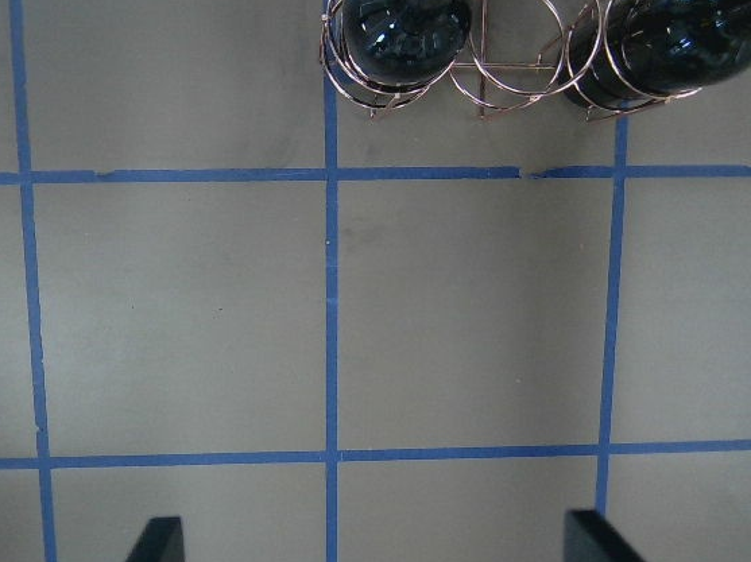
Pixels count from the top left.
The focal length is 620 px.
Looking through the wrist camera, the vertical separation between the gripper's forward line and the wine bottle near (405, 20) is 18.4 centimeters up.
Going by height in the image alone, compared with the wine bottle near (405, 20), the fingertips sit lower.
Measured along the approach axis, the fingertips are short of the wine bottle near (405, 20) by 17.2 centimeters.
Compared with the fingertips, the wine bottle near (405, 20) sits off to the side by 2.9 centimeters right.
